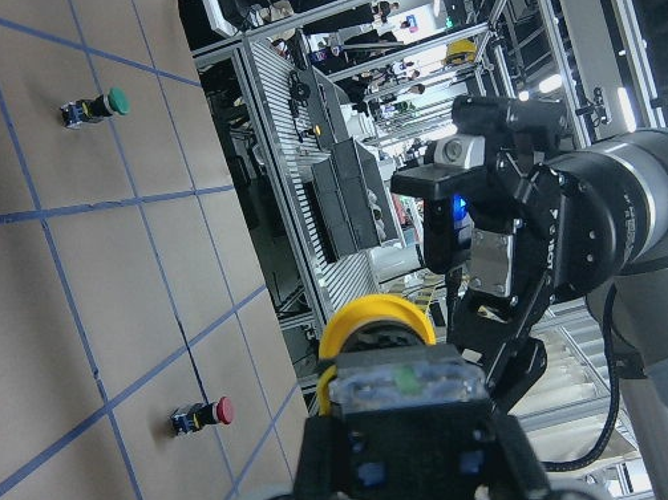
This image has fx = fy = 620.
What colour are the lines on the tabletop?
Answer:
The lines are blue.
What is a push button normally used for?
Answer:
Switching equipment on or off
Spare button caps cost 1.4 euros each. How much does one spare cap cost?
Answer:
One spare cap costs 1.4 euros.
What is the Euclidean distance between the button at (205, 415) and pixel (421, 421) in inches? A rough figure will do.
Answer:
The direct distance between the button at (205, 415) and pixel (421, 421) works out to 31 inches.
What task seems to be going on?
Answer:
Handling small push-button parts
